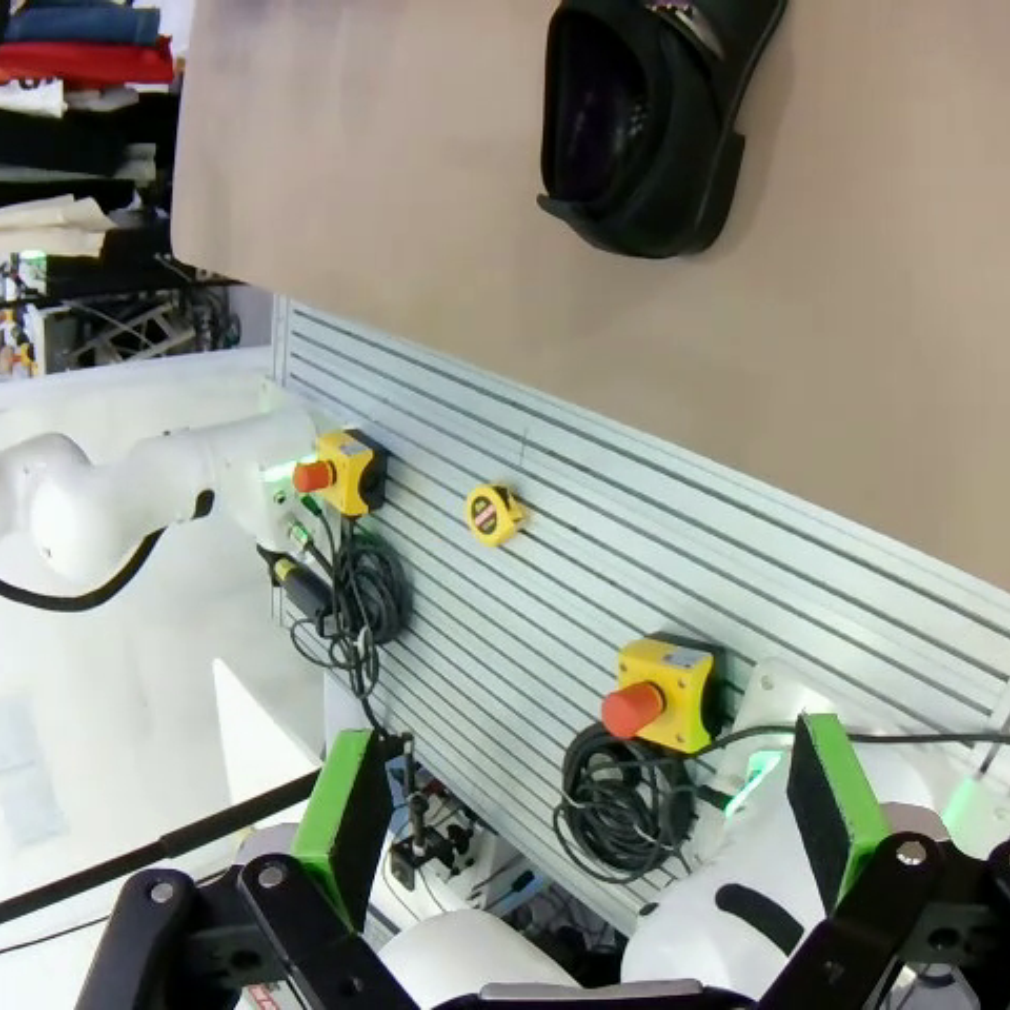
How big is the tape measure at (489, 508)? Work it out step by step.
Actual size ≈ 6.1 cm
Edge pixels: (476, 488), (509, 537)
Size in pixels = sqrt((509 - 476)^2 + (537 - 488)^2) = 59 px
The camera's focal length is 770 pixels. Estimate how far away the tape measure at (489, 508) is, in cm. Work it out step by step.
Depth = focal length * actual size / size in pixels = 770 * 6.1 / 59 = 79.6 cm
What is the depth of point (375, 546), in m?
0.926
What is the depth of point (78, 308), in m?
2.675
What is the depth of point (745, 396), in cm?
40.8
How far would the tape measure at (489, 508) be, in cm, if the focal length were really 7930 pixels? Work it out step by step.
Depth = focal length * actual size / size in pixels = 7930 * 6.1 / 59 = 819.9 cm
